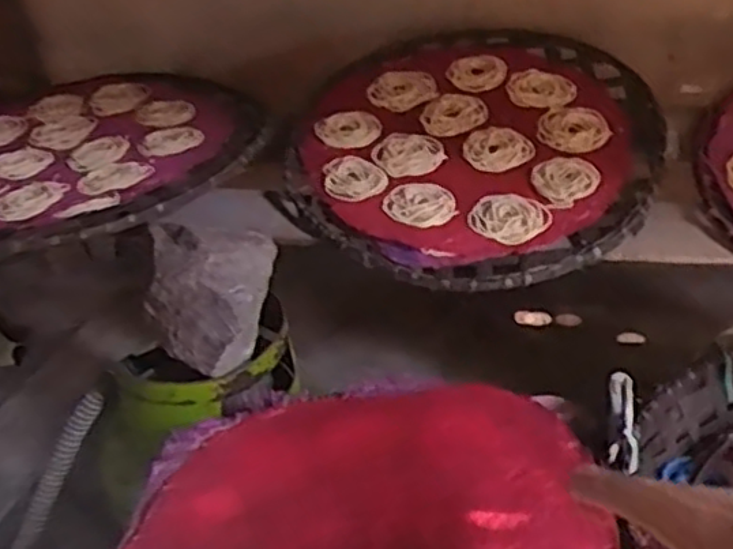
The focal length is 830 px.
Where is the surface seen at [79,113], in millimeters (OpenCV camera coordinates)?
(-347, -195, 1004)

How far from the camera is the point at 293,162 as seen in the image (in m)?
0.879

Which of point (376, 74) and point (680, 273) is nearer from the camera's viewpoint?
point (376, 74)

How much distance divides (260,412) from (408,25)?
2.942ft

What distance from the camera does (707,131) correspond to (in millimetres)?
892

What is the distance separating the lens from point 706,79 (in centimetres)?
114.3

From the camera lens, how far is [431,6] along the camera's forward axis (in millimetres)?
1391

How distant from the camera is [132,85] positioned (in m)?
1.066

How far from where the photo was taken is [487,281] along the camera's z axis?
770 millimetres

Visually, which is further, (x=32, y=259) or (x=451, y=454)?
(x=32, y=259)

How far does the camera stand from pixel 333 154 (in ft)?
2.957

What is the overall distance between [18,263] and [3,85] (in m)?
0.436

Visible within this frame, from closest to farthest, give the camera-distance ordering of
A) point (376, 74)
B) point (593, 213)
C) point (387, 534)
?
point (387, 534) → point (593, 213) → point (376, 74)

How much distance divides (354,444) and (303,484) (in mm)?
64

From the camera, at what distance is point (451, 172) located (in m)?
0.886

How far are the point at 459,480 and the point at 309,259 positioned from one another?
0.597 meters

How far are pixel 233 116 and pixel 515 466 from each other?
54.4cm

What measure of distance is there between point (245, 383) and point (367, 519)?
0.192 meters

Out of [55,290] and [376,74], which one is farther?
[55,290]

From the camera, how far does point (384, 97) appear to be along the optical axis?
3.167 feet

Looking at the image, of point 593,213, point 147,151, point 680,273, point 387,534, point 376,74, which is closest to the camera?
point 387,534

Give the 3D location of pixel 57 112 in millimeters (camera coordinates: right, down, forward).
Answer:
(-375, -197, 1008)

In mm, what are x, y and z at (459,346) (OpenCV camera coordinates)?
(144, 111, 1275)
